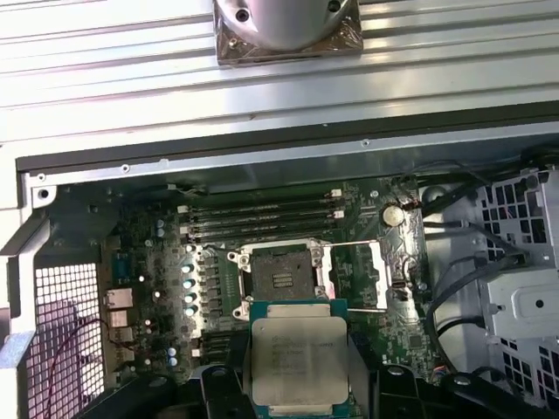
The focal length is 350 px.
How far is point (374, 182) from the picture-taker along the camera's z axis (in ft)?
1.128

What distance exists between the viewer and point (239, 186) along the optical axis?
0.343 metres

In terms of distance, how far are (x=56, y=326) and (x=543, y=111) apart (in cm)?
34.4

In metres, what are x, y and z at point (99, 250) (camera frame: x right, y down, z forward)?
(-0.162, 0.033, 0.313)

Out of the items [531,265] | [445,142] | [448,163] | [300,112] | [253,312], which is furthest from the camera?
[300,112]

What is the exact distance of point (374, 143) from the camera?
0.643 feet

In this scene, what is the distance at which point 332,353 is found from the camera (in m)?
0.153

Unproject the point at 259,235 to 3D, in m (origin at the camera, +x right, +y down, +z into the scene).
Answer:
(-0.017, 0.021, 0.340)

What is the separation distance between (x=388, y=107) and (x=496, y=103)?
0.113m

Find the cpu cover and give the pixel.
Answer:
(383,275)

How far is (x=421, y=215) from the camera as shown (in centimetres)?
34.2

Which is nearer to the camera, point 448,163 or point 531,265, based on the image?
point 531,265

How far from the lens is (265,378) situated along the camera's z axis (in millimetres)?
153

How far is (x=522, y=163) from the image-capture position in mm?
305

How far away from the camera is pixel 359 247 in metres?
0.339

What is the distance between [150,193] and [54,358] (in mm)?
144

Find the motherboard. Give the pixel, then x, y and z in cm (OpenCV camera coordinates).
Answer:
(157, 288), at (-11.7, 7.3, 33.8)

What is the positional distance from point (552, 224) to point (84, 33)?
487 mm

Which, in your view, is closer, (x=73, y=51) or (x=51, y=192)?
(x=51, y=192)
